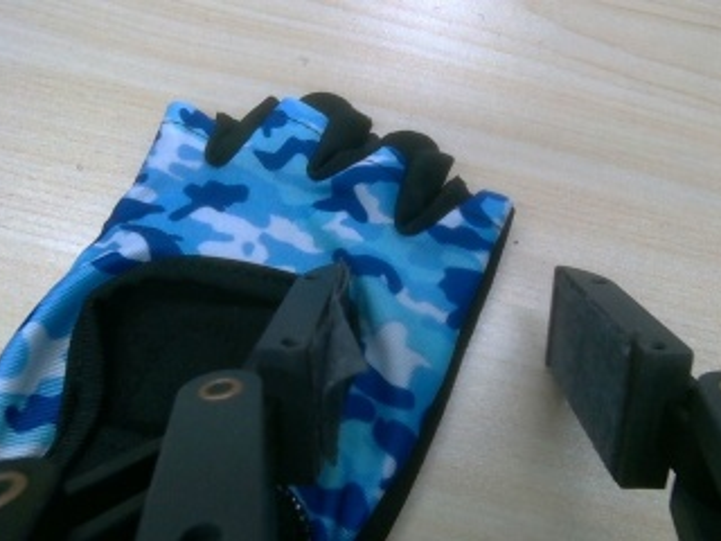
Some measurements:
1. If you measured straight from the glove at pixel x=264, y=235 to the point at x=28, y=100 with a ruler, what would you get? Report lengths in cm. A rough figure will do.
8
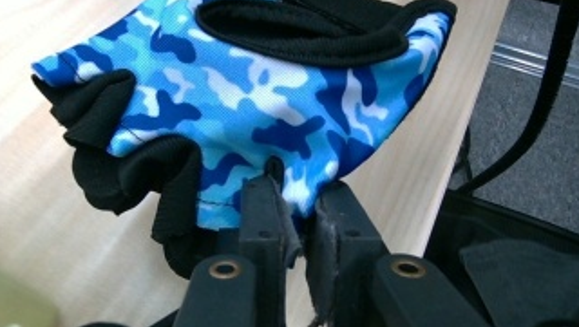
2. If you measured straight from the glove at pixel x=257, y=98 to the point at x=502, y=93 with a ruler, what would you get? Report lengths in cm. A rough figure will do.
119
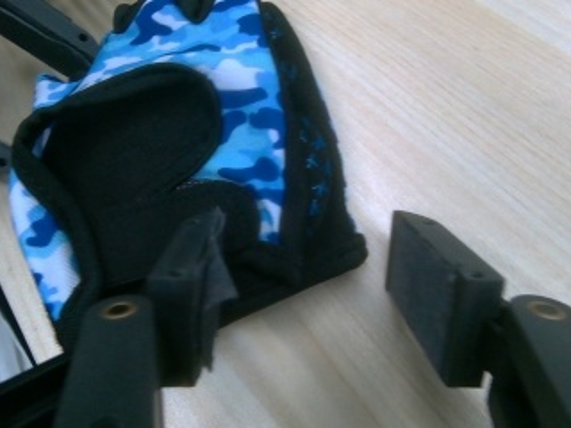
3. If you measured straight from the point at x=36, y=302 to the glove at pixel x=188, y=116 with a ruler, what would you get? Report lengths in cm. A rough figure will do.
9
